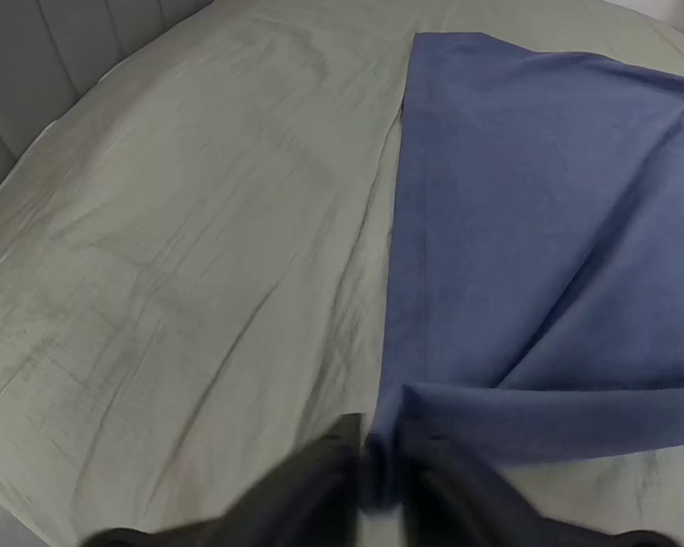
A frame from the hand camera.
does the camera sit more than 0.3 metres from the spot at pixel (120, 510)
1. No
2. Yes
1. No
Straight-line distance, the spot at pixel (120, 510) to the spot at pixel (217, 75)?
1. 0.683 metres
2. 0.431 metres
2. 0.431 metres
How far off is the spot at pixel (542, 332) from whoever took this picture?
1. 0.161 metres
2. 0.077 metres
1. 0.161 metres
